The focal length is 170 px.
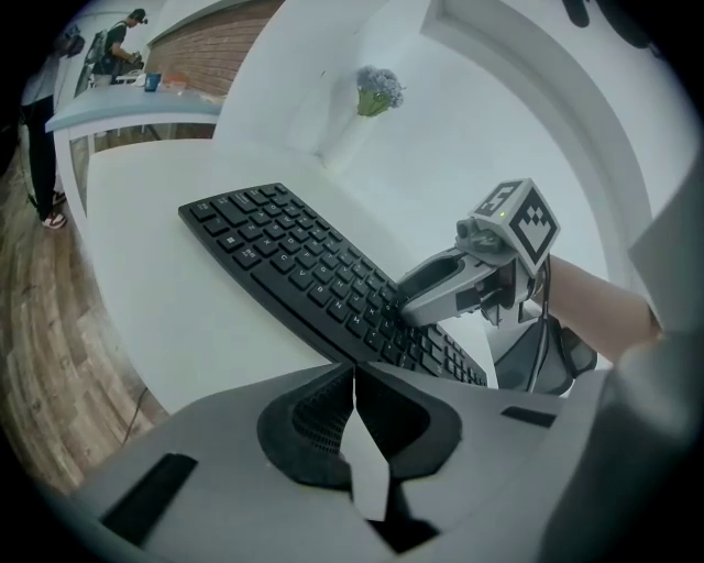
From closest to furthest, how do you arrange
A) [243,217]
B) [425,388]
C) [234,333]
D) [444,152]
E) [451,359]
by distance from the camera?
[425,388], [234,333], [243,217], [451,359], [444,152]

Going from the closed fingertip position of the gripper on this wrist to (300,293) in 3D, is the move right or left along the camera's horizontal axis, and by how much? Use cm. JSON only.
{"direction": "left", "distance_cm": 5.0}

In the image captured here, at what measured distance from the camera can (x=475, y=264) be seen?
14.7cm

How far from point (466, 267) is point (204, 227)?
25.0 cm

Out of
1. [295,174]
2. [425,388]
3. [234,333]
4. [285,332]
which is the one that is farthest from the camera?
[295,174]

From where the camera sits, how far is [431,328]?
20.5 centimetres

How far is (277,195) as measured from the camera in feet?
0.582

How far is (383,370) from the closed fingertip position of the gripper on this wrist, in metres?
0.019

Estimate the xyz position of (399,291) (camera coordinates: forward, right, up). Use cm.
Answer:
(20.6, 5.9, -1.5)

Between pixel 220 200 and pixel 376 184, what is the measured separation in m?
0.470

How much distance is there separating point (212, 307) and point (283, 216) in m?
0.115

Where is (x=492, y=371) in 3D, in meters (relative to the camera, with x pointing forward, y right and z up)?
(0.307, 0.344, -0.226)

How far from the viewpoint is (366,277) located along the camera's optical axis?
184 millimetres

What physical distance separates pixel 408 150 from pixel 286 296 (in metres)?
0.529

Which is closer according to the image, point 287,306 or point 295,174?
point 287,306

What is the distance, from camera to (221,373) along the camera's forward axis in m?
0.074

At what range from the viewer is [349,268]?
0.572ft

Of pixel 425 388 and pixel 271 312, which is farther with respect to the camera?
pixel 271 312

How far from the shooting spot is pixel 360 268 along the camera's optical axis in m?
0.183

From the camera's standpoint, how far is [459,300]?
148mm

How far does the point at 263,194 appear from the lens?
166 millimetres

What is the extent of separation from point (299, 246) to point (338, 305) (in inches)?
2.56

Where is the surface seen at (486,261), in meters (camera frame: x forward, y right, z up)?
(0.138, 0.132, 0.019)

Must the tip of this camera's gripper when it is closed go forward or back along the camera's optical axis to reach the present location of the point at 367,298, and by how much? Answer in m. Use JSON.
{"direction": "forward", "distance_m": 0.057}

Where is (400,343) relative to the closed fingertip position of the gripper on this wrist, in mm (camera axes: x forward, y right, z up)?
(48, 40, -11)

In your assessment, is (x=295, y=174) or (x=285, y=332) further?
(x=295, y=174)

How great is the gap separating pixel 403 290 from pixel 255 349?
17.7 centimetres
